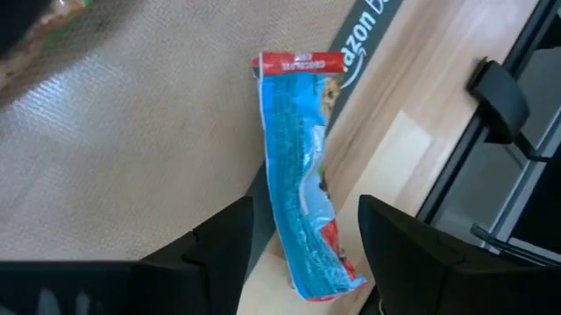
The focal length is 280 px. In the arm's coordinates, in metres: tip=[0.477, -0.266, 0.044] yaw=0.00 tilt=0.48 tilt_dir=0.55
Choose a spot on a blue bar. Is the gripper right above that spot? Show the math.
Blue bar: pixel (301, 175)
Spot straight below the gripper: (286, 198)
Gap right in the picture ~ 0.006 m
Gap up in the picture ~ 0.010 m
Picture right, in the arm's axes = (cos(yaw), sin(yaw)) = (cos(0.00), sin(0.00)) = (1.000, 0.000)
Picture up, in the arm's axes = (-sin(yaw), cos(yaw)) = (0.000, 1.000)
Move = gap right * picture right + gap up * picture up = 0.006 * (1.000, 0.000) + 0.010 * (0.000, 1.000) = (0.006, 0.010) m
Target = tip + move = (0.477, -0.266) + (0.006, 0.010) = (0.483, -0.256) m
Distance to move = sqrt(0.006**2 + 0.010**2) = 0.012 m
Lined up (within 0.02 m)? 0.012 < 0.02, so yes
